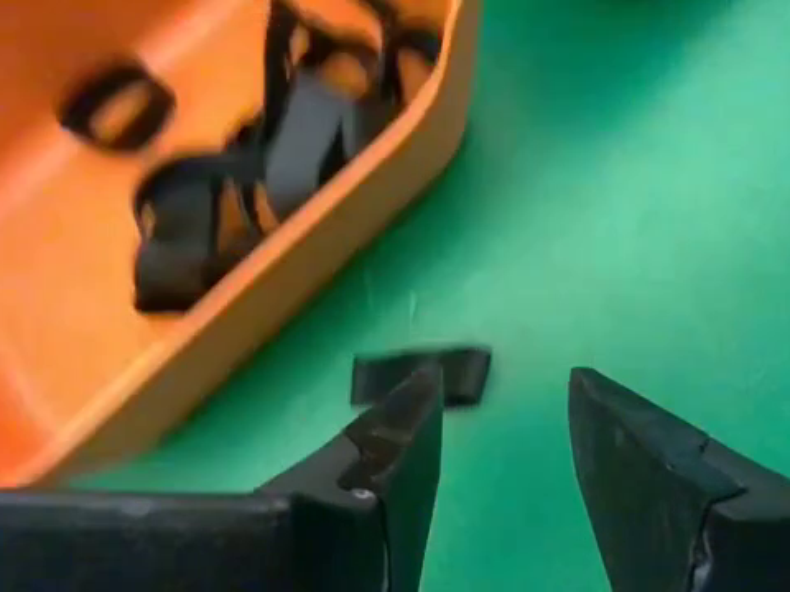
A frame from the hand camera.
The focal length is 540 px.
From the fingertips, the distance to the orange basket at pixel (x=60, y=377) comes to 21.8 cm.
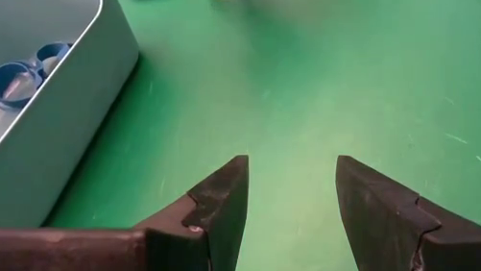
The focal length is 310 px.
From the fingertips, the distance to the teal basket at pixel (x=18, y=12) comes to 38.7 cm.
